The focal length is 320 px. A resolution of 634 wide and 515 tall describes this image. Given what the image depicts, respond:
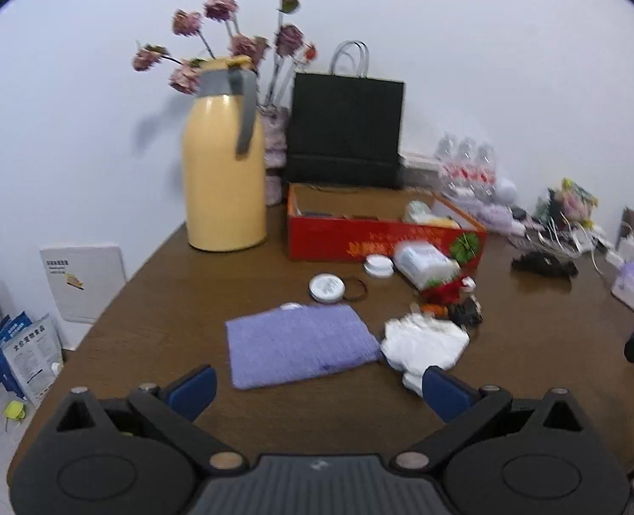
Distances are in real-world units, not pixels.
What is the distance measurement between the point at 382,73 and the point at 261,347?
2.407 ft

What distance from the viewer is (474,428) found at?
0.206 feet

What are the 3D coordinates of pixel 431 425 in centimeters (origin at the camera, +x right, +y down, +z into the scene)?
(9.4, 13.4, 21.9)

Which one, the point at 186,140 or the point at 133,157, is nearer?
the point at 186,140

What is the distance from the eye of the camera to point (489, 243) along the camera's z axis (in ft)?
2.063

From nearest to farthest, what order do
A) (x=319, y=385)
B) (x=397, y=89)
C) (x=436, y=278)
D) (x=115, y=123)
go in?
(x=319, y=385), (x=436, y=278), (x=397, y=89), (x=115, y=123)

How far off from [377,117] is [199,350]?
0.601m

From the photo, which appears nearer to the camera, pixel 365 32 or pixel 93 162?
pixel 365 32

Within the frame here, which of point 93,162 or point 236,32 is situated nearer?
point 236,32

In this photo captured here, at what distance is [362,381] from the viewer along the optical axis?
26.6 centimetres

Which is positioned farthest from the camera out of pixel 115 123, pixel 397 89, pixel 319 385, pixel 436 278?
pixel 115 123

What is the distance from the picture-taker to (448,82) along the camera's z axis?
706 mm

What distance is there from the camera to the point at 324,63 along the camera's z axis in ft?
2.283

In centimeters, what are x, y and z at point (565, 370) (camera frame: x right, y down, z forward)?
(29.5, 12.3, 27.1)

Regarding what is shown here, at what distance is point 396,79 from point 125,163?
30.94 inches

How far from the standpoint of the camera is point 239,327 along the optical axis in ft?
1.036

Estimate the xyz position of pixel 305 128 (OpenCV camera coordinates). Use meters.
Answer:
(-0.027, -0.291, 0.674)

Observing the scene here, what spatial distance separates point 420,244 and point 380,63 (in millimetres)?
538

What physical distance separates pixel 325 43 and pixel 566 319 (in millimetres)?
787

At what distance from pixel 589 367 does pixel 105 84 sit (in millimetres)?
1239

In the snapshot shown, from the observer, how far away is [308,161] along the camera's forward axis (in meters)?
0.702

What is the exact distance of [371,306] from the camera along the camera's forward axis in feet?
1.235

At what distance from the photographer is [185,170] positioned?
0.459 m
